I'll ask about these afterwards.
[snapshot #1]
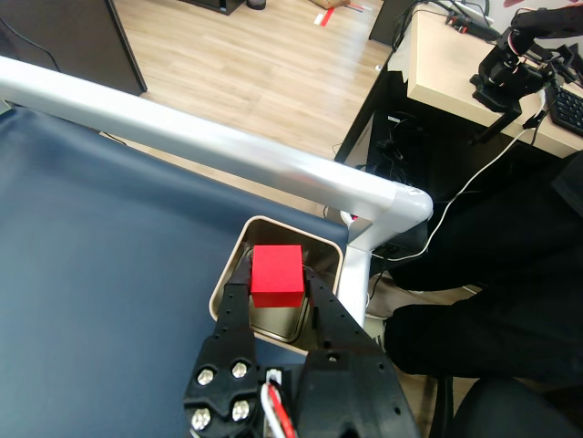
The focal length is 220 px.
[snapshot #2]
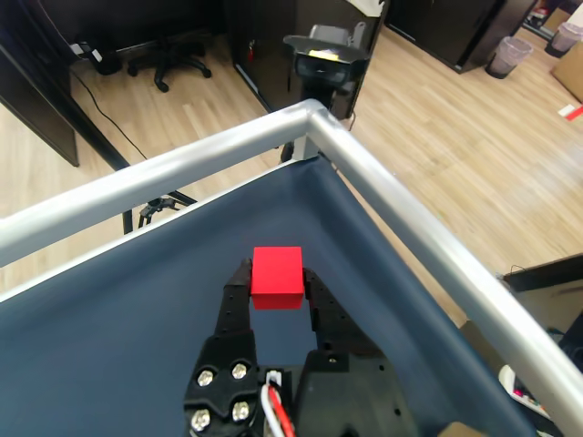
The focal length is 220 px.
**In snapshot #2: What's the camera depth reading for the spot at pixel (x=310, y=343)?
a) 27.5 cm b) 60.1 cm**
a

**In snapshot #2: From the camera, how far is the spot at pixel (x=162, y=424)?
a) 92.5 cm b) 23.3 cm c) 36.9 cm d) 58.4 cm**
b

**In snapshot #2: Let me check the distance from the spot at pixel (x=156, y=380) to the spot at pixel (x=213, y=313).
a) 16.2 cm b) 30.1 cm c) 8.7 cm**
c

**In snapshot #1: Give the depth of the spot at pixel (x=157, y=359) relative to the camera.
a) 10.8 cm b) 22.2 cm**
b

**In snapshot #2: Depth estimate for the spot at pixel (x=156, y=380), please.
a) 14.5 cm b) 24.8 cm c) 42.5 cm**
b

